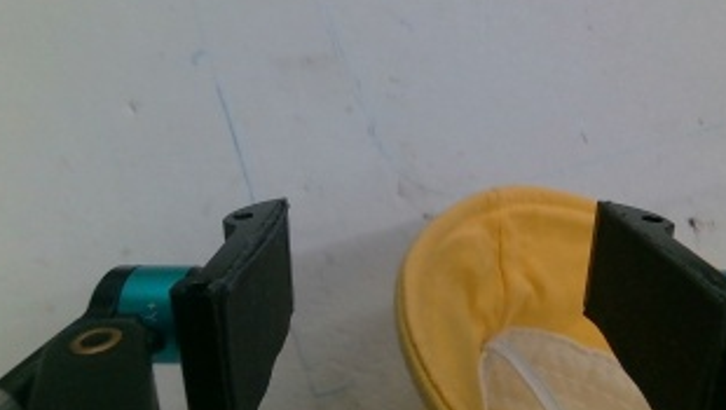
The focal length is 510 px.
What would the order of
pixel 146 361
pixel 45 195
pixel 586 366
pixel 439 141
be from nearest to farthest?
pixel 146 361, pixel 586 366, pixel 45 195, pixel 439 141

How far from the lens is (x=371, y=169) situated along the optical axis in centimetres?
20.1

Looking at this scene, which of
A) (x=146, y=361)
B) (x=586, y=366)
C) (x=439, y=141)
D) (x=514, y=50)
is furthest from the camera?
(x=514, y=50)

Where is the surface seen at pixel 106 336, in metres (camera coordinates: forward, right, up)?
(0.068, -0.033, -0.017)

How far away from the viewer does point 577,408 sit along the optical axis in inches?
6.27

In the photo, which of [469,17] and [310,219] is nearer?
[310,219]

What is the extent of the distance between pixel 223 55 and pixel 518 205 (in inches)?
5.58

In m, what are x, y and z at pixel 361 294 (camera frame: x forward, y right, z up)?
(0.178, 0.000, -0.031)

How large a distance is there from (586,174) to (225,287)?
0.184m

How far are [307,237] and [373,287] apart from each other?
30mm

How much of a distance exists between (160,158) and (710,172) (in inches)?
9.24

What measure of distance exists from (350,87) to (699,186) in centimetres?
16.0

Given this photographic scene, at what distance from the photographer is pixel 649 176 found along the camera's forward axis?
216 millimetres

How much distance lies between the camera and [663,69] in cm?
24.7

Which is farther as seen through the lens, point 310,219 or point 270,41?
point 270,41

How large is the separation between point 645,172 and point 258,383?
0.200 metres

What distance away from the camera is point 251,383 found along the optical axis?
8.0cm

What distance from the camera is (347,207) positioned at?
0.192m

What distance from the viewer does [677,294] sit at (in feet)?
0.242

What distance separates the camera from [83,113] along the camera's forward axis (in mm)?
198

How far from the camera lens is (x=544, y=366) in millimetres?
161

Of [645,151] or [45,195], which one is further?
[645,151]

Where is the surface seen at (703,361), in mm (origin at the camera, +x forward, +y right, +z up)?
(68, 48, -22)
